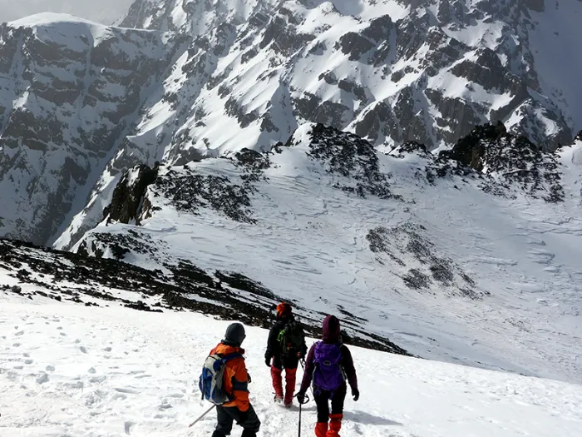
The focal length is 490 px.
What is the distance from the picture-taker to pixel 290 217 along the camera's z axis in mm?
56219

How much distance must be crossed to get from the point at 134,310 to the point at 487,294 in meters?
39.5

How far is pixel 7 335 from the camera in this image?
38.7 ft

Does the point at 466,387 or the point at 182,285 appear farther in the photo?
the point at 182,285

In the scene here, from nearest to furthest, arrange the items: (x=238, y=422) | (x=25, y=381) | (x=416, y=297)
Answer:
(x=238, y=422) < (x=25, y=381) < (x=416, y=297)

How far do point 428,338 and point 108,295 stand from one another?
21118 mm

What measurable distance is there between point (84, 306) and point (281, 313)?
1213cm

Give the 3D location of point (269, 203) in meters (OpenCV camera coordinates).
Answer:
(-2.51, -1.77, 58.34)

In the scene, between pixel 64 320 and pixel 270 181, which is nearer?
pixel 64 320

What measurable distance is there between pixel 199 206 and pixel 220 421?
4746cm

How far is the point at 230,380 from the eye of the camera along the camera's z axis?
21.9ft

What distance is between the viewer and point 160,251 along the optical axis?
37.5 meters

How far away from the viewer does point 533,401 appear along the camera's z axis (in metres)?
12.4

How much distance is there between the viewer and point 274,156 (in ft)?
230

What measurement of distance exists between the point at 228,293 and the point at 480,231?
41.1m

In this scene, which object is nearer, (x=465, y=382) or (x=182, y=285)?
(x=465, y=382)

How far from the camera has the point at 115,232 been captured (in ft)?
125

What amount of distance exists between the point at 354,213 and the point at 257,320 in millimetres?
39025

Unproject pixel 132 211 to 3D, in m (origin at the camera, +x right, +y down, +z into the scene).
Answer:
(-18.62, -0.88, 57.91)

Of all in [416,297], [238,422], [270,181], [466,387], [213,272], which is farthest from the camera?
[270,181]

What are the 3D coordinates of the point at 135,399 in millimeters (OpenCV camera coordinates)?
(-2747, 3194, 8680)

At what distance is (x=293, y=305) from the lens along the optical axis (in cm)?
3177

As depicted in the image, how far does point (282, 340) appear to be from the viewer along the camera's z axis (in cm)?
929
